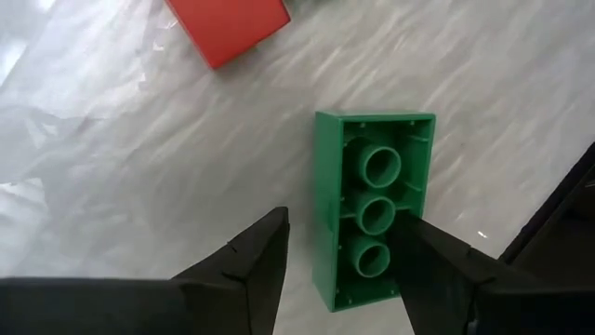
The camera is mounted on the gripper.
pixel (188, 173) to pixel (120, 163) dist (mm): 19
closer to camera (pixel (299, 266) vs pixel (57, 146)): pixel (57, 146)
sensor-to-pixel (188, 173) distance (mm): 92
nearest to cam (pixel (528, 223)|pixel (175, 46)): pixel (175, 46)
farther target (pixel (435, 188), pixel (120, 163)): pixel (435, 188)
